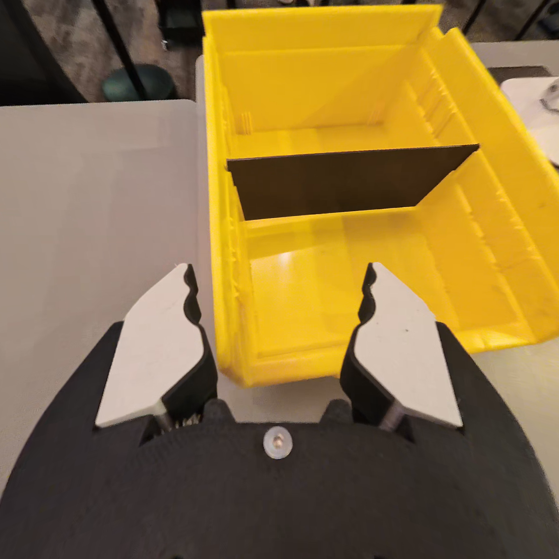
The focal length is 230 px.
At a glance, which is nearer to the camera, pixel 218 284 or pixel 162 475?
pixel 162 475

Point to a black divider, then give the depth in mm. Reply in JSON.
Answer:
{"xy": [332, 181], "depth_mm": 198}

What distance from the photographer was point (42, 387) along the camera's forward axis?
235mm

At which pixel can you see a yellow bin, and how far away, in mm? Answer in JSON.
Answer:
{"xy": [499, 211], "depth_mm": 176}

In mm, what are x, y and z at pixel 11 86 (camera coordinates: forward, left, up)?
(493, 563, 406)

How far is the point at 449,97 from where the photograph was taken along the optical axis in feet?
0.669

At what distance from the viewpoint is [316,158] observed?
0.568 feet

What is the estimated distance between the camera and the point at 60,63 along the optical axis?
56.05 inches

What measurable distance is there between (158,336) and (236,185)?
143 millimetres

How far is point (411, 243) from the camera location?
9.48 inches

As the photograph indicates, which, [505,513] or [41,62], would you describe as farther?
[41,62]

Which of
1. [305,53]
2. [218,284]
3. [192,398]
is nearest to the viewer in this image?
[192,398]

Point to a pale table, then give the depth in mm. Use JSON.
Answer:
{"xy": [90, 211], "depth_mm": 307}

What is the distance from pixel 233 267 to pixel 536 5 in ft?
11.385

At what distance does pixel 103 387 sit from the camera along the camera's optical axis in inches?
2.48

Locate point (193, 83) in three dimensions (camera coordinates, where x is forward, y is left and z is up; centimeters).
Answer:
(140.7, 51.5, 117.8)

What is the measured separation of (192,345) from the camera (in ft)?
0.247

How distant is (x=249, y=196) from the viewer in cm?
20.2

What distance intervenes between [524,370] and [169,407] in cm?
28.6

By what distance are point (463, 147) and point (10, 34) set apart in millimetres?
767
